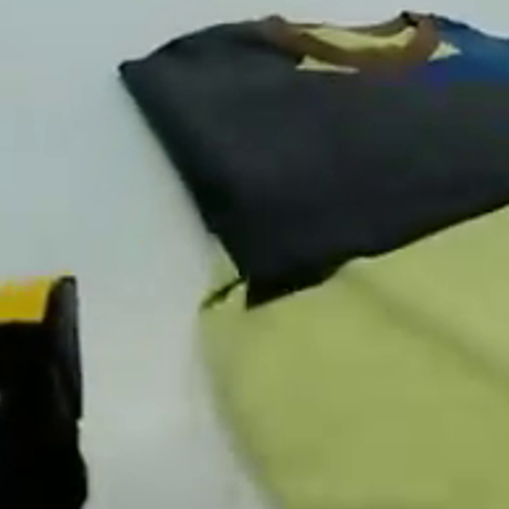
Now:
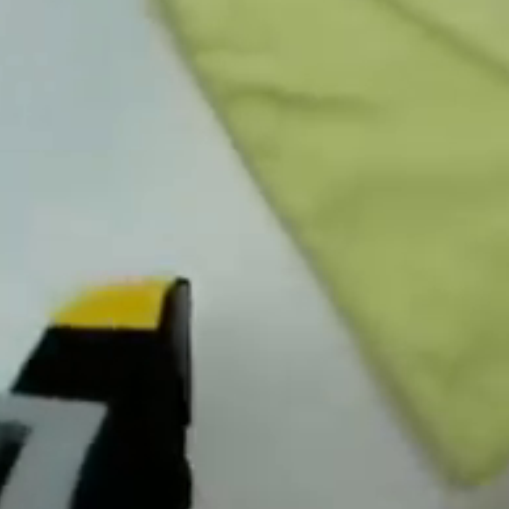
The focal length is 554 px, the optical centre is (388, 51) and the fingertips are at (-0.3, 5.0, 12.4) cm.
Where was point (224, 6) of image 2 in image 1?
[289, 402]
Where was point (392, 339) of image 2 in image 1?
out of view
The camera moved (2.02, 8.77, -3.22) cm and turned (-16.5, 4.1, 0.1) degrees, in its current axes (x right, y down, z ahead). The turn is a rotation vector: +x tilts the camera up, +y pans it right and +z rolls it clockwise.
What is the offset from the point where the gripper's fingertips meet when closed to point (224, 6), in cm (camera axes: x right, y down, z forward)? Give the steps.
Match in image 1: (289, 402)
Lens distortion: too large to triangulate
Depth ≈ 21.7 cm
Right of the camera ≈ -6.7 cm
Down from the camera ≈ -1.8 cm
Offset = (right, down, depth) - fingertips = (-6.7, -1.8, 21.7) - (-0.3, 5.0, 12.4) = (-6.4, -6.8, 9.3) cm
Between the fingers? no
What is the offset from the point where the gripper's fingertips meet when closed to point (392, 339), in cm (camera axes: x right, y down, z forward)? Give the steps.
Match in image 1: out of view, so can't triangulate
Depth ≈ 14.9 cm
Right of the camera ≈ 0.1 cm
Down from the camera ≈ 8.6 cm
Offset = (right, down, depth) - fingertips = (0.1, 8.6, 14.9) - (-0.3, 5.0, 12.4) = (0.4, 3.6, 2.5) cm
Between the fingers? no
